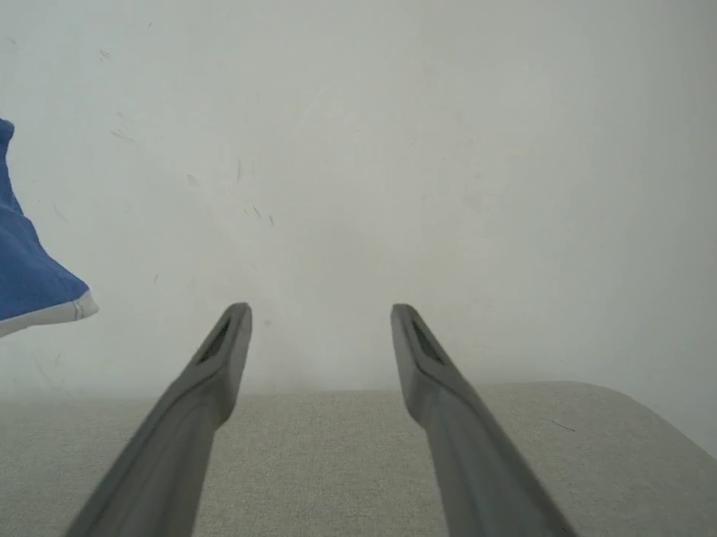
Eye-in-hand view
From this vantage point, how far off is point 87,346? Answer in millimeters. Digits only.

537

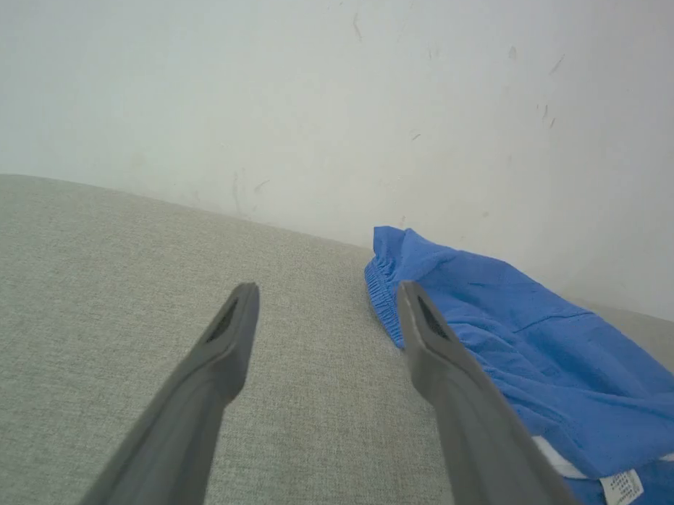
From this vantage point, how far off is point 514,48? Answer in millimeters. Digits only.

443

